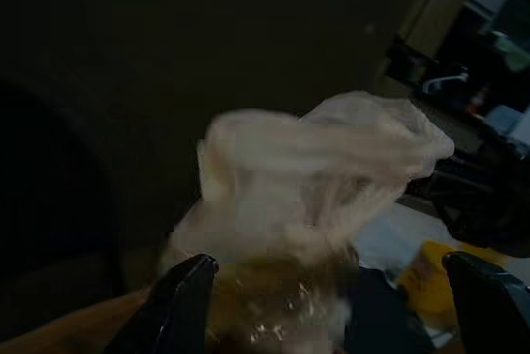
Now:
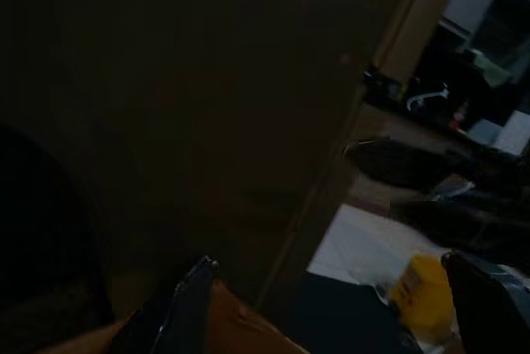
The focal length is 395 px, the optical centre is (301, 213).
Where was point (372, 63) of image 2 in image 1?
[398, 34]
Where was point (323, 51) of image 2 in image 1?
[347, 20]
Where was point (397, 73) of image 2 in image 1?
[423, 46]
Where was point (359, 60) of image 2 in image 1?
[384, 31]
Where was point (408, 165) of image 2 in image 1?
moved
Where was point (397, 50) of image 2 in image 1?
[424, 22]
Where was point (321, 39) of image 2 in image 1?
[346, 7]
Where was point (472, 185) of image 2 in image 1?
moved
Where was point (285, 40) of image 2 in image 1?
[307, 7]
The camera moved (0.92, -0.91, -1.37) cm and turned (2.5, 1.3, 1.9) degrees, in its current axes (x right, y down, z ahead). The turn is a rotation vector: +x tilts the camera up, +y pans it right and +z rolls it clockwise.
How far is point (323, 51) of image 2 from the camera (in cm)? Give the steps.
In image 1: (347, 20)
Lens distortion: small
With the camera's turn undone = (347, 20) rotated by (-2.5, -1.3, -1.9) degrees = (331, 40)
Disparity in y = 40 - 51 = -11 px
Pixels from centre = 40 - 213 = -173 px
Depth = (focal length * move down - pixels from centre * move ahead) / disparity = (395 * (-0.91) - (-173) * (-1.37)) / (-11) = (-359.45 - 237.01) / (-11) = -596.46 / (-11) = 54.2 cm
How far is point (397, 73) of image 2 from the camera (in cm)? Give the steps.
In image 1: (423, 46)
Lens distortion: small
With the camera's turn undone = (423, 46) rotated by (-2.5, -1.3, -1.9) degrees = (406, 63)
Disparity in y = 63 - 73 = -10 px
Pixels from centre = 63 - 213 = -150 px
Depth = (focal length * move down - pixels from centre * move ahead) / disparity = (395 * (-0.91) - (-150) * (-1.37)) / (-10) = (-359.45 - 205.5) / (-10) = -564.95 / (-10) = 56.5 cm
